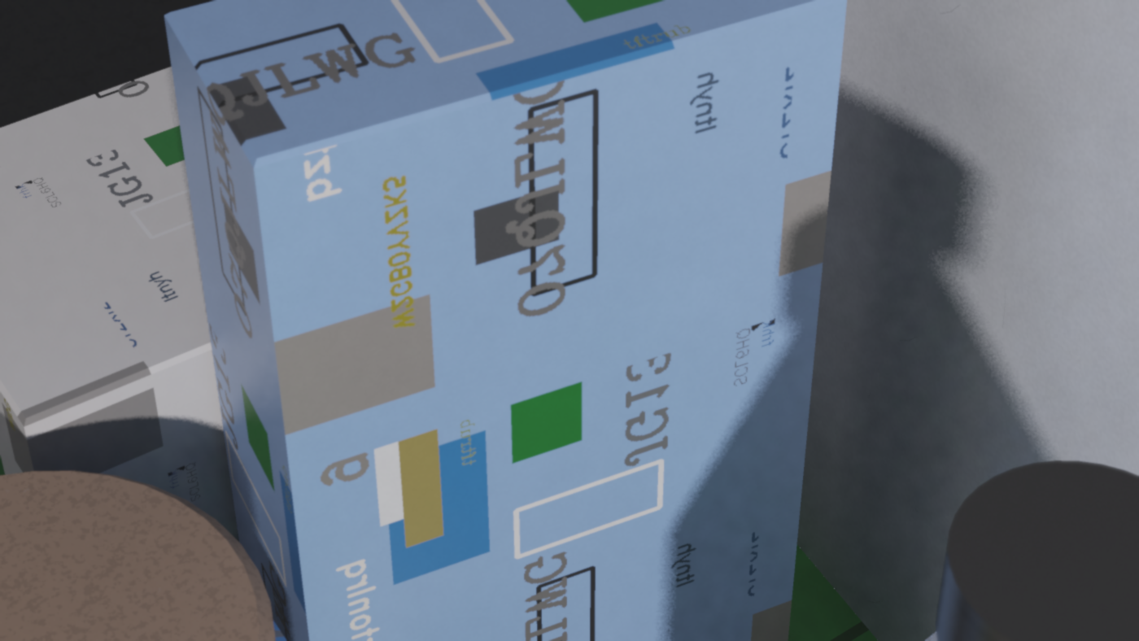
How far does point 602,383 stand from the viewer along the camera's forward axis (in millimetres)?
367

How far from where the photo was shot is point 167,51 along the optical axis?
0.626 m

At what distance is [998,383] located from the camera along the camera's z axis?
0.404 meters

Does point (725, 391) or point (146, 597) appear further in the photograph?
point (725, 391)

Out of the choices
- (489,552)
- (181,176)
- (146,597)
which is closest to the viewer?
(146,597)

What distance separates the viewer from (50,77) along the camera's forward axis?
617 mm

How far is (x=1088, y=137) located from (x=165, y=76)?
0.168 meters

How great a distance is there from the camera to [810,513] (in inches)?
19.19

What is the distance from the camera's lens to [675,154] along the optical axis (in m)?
0.342

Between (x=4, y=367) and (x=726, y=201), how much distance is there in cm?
11.7

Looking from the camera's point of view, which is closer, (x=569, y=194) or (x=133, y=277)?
(x=569, y=194)

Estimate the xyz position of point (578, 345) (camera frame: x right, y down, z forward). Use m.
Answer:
(0.001, 0.004, 0.359)

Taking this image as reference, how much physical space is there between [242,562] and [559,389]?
5.5cm

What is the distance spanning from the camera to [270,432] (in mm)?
354

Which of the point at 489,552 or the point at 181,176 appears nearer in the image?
the point at 489,552

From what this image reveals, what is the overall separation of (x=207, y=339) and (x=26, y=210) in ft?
0.153

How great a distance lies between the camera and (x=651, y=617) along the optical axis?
41.0cm

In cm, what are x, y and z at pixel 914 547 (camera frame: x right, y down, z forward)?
(6.5, 4.3, 45.2)

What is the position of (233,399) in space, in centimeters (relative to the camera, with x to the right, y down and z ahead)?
(-5.2, 1.2, 37.5)

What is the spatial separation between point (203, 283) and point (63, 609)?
0.191ft

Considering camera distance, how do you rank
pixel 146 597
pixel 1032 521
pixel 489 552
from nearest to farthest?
pixel 1032 521 < pixel 146 597 < pixel 489 552

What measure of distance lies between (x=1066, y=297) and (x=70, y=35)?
337 millimetres

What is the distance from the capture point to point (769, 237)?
36.2 centimetres
